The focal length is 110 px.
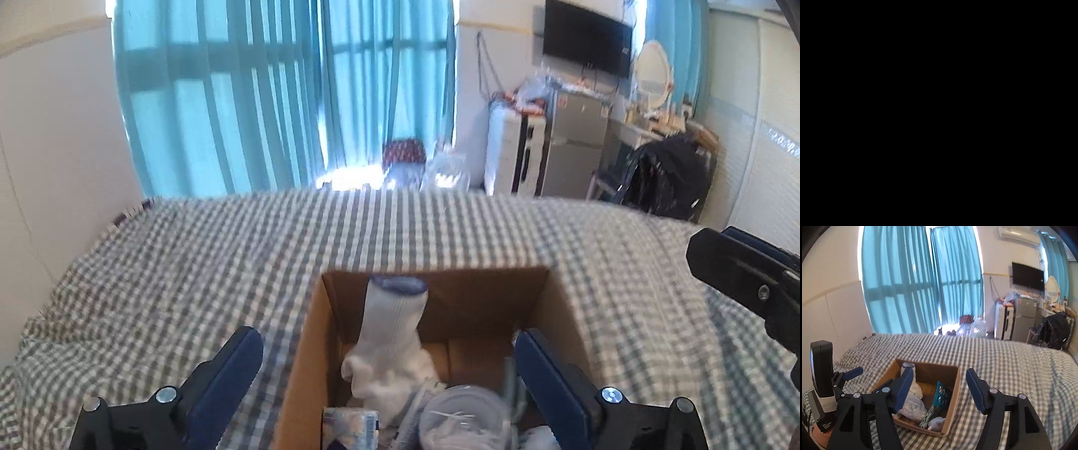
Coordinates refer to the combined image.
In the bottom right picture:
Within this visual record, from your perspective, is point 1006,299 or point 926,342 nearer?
point 926,342

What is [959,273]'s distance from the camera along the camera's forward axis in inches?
70.30

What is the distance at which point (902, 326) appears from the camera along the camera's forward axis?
121.9 cm

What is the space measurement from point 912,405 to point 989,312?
209.5 centimetres

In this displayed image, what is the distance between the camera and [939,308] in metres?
2.23

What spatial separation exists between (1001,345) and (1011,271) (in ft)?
6.05

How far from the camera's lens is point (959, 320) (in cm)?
231.0

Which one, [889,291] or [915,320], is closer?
[889,291]

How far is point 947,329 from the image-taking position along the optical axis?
233.3cm

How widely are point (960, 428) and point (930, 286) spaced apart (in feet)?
6.57

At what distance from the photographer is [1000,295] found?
5.322 feet

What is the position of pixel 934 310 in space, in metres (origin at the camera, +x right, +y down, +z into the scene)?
(-0.112, -0.602, 1.993)

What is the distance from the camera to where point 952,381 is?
316 mm

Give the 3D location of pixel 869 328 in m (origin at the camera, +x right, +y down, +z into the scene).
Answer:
(-0.599, -0.114, 0.752)

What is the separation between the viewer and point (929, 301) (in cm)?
179.9

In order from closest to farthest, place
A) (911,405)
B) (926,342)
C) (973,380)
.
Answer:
(973,380) → (911,405) → (926,342)

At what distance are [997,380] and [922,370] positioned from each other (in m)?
0.26
